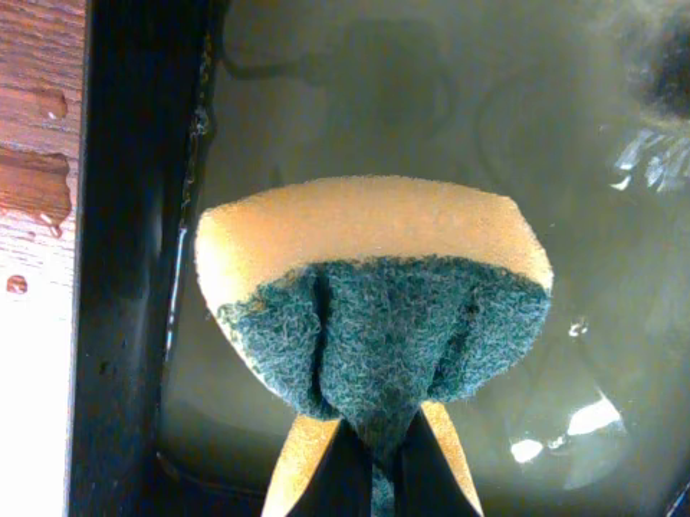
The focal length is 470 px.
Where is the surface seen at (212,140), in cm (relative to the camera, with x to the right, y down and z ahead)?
(-3.3, -2.9, 11.9)

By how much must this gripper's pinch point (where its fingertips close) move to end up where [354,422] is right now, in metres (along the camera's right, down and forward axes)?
(-0.006, -0.007, -0.019)

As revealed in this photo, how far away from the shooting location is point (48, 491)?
16.8 centimetres

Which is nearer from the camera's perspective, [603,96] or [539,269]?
[539,269]

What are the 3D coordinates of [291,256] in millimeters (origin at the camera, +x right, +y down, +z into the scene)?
(-8, 0, 68)

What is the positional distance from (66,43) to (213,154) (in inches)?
1.67

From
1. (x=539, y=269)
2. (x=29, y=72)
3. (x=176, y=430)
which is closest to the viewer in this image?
(x=539, y=269)

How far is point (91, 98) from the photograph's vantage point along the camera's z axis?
8.1 cm

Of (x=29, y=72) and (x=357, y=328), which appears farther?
(x=29, y=72)

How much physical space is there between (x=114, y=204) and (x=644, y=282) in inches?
5.30

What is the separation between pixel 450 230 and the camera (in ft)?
0.225

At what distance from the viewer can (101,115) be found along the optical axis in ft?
0.278

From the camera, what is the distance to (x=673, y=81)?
106 mm

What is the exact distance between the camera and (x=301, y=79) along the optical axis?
0.370 feet

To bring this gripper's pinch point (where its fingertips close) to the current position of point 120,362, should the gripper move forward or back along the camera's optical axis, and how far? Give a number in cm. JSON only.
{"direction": "forward", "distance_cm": 2.2}

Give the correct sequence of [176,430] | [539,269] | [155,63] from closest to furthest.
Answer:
[539,269], [155,63], [176,430]

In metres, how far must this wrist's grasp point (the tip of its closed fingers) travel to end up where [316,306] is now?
0.039

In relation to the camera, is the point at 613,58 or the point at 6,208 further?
the point at 6,208

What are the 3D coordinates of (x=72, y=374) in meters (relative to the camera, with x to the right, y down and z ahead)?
(-0.055, 0.023, 0.099)

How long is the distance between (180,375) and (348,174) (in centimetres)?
7.8

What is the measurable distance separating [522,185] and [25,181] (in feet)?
0.429

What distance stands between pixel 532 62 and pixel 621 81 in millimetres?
23

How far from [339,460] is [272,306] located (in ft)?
0.083

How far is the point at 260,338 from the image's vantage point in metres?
0.070

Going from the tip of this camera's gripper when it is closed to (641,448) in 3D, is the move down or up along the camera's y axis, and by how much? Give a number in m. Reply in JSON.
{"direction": "down", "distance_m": 0.029}

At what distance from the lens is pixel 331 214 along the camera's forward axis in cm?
7.3

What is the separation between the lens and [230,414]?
0.147 meters
